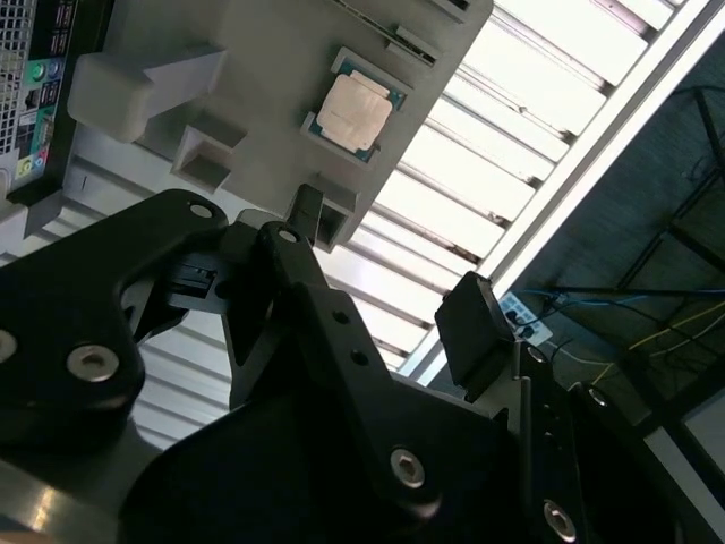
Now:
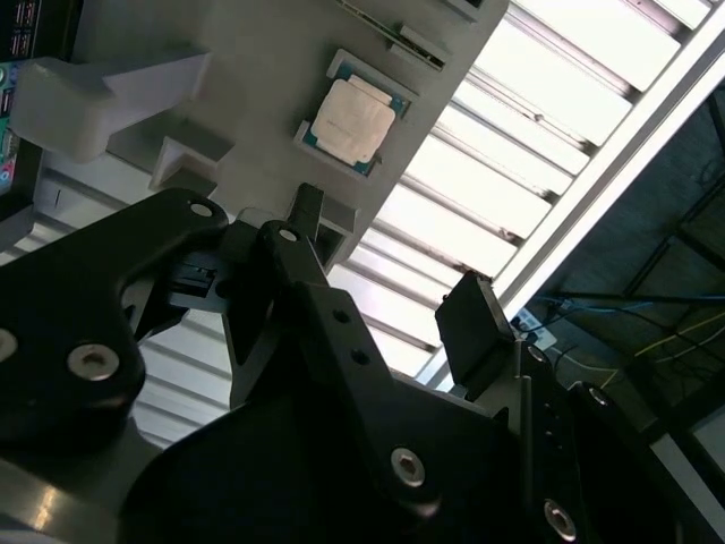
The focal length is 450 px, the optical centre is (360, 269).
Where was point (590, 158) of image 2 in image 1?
[570, 146]
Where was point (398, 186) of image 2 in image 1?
[395, 172]
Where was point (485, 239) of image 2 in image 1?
[475, 222]
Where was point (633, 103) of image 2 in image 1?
[607, 96]
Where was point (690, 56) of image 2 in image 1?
[657, 53]
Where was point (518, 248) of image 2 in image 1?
[505, 230]
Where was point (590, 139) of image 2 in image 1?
[570, 130]
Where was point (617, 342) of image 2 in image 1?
[612, 336]
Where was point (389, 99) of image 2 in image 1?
[386, 92]
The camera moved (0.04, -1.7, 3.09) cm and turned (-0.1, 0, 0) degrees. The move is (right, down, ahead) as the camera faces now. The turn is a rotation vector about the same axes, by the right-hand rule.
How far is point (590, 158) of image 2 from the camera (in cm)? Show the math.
Same point in image 1: (570, 146)
Lens distortion: small
Corrected for the turn = (570, 146) rotated by (0.1, 0, 0) degrees = (570, 145)
Disparity in x = 570 − 590 = -20 px
Pixels from centre = 570 − 360 = 210 px
Depth = (focal length × move right − pixels from centre × move ahead) ÷ disparity = (450 × 0.04 − 210 × 3.09) ÷ (-20) = (18 − 648.9) ÷ (-20) = -630.9 ÷ (-20) = 31.5 cm
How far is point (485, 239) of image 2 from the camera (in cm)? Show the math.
Same point in image 1: (475, 222)
Lens distortion: small
Corrected for the turn = (475, 222) rotated by (0.1, 0, 0) degrees = (475, 221)
Disparity in y = 221 − 239 = -18 px
Pixels from centre = 221 − 269 = -48 px
Depth = (focal length × move down − pixels from centre × move ahead) ÷ disparity = (450 × (-1.7) − (-48) × 3.09) ÷ (-18) = (-765 − (-148.32)) ÷ (-18) = -616.68 ÷ (-18) = 34.3 cm
